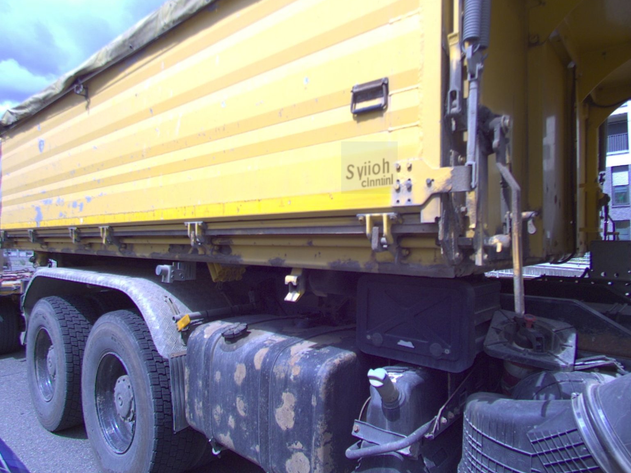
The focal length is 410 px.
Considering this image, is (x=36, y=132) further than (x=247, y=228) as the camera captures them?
Yes

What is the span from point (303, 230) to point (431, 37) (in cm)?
72

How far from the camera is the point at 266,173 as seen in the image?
75.1 inches

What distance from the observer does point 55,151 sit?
293 centimetres

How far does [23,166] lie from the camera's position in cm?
346

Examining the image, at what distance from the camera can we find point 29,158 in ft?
11.2

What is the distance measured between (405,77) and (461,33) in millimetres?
170

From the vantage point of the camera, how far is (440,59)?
1.12 metres

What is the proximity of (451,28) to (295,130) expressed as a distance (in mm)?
645

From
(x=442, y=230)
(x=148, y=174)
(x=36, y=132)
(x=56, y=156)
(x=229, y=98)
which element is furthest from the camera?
(x=36, y=132)

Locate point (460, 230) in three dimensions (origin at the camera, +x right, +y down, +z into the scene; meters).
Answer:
(0.47, -0.02, 1.34)

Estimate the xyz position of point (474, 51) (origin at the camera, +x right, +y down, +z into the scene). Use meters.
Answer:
(0.40, -0.45, 1.04)

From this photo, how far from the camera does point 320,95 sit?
1.38 meters

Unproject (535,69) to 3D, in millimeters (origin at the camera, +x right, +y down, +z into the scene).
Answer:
(665, -491, 1242)

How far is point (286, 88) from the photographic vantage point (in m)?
1.41

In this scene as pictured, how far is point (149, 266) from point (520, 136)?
2.57 metres

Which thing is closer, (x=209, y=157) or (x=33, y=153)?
(x=209, y=157)

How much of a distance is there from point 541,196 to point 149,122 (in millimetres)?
1649

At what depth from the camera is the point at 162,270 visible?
2.78 m

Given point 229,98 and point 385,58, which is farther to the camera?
point 229,98

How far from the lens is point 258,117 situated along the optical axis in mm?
1853

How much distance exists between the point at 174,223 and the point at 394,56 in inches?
66.7

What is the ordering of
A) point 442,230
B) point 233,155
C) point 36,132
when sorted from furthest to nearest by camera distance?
point 36,132, point 233,155, point 442,230
